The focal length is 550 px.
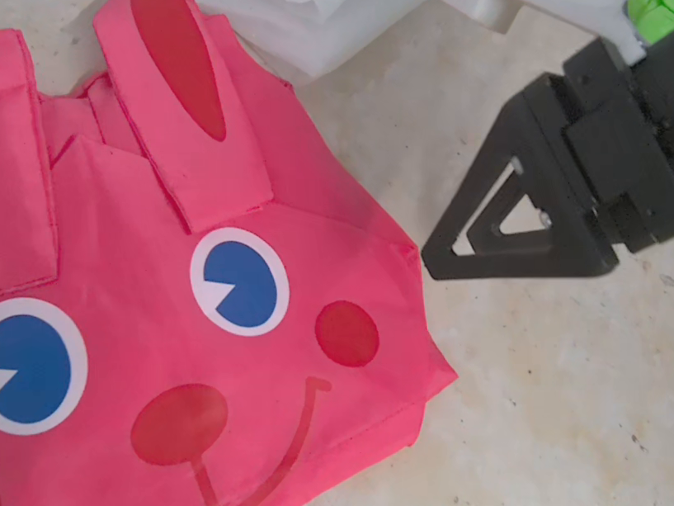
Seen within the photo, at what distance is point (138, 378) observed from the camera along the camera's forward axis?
9.51 inches

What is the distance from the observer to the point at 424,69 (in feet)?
1.22

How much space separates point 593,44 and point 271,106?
0.566 ft

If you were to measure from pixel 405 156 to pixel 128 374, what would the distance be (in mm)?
200

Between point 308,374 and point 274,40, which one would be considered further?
point 274,40

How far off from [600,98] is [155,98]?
20.4 cm

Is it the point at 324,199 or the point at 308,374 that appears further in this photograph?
the point at 324,199

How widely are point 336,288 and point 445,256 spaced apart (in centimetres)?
7.1

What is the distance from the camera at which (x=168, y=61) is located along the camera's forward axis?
287 mm

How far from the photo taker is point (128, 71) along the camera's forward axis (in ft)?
0.92

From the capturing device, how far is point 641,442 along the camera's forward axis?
31.5cm

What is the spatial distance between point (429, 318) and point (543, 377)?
0.233 ft

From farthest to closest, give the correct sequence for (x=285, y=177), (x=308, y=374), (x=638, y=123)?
1. (x=285, y=177)
2. (x=308, y=374)
3. (x=638, y=123)

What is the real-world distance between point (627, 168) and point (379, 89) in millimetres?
202

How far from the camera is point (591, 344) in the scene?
12.95 inches

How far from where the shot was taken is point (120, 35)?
0.936 ft

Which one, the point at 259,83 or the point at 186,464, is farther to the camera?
the point at 259,83

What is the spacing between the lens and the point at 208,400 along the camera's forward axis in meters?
0.25

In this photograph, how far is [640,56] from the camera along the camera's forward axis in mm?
196

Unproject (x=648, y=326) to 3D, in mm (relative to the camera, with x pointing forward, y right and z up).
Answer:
(344, 188, -42)

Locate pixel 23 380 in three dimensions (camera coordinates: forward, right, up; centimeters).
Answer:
(22.8, -13.4, -5.1)

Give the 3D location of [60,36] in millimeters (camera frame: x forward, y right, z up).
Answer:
(312, -158, 115)

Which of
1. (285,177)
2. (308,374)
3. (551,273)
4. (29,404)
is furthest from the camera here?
(285,177)
